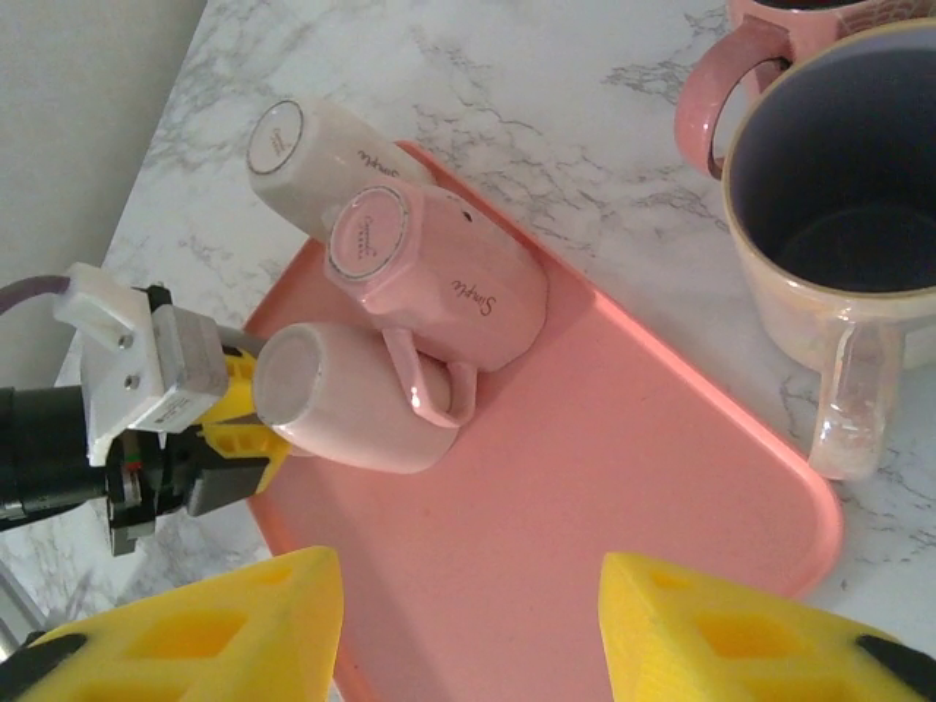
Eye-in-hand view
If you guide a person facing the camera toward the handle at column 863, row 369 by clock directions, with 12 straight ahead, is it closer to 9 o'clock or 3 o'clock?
9 o'clock
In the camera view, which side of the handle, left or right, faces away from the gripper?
right
